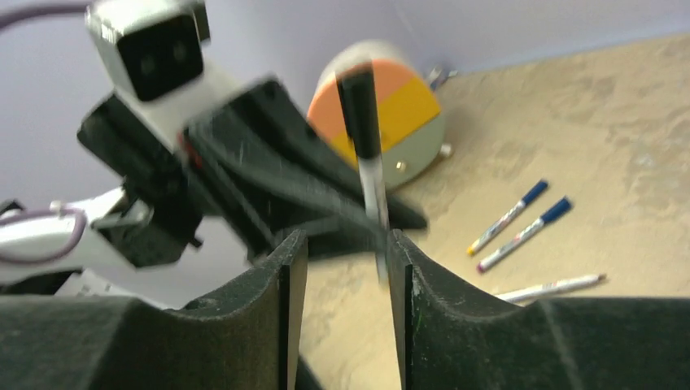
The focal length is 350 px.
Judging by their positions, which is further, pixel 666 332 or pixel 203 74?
pixel 203 74

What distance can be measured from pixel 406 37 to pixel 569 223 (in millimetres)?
662

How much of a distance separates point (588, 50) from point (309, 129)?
63.1 cm

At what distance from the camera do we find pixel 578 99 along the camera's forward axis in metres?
0.542

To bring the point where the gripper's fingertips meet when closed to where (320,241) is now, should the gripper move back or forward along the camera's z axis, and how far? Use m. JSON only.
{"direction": "forward", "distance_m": 0.044}

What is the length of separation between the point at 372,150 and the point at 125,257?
26.9 cm

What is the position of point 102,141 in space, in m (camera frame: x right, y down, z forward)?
(-0.169, -0.039, 0.236)

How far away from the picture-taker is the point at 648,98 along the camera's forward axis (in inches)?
18.03

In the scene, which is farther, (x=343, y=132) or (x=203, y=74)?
(x=343, y=132)

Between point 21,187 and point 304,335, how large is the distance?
54.4 centimetres

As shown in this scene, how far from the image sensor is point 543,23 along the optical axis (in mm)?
647

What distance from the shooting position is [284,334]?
0.301ft

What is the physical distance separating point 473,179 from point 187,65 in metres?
0.493

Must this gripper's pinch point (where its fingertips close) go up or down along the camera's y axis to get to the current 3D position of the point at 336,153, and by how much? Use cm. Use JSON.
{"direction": "up", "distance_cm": 4.1}

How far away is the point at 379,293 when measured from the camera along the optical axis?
1.828 ft

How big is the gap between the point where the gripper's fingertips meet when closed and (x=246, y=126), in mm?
83

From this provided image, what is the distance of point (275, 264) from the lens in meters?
0.102

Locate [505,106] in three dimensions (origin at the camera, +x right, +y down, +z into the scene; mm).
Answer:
(291, -177, 661)

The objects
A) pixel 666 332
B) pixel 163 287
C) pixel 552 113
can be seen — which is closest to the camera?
pixel 666 332

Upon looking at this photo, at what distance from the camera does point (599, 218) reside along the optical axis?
15.62 inches

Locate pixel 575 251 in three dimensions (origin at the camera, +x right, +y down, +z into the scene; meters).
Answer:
(0.252, 0.058, 0.391)

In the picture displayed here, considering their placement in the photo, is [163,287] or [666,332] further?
[163,287]

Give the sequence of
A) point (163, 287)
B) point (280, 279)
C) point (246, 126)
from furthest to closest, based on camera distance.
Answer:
point (163, 287) > point (246, 126) > point (280, 279)

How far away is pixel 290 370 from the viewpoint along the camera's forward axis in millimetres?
101

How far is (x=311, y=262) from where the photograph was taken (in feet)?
0.660

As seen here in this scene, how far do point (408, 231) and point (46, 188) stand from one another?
704mm

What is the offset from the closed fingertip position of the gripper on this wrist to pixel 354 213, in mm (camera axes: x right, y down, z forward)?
(3, -9, 19)
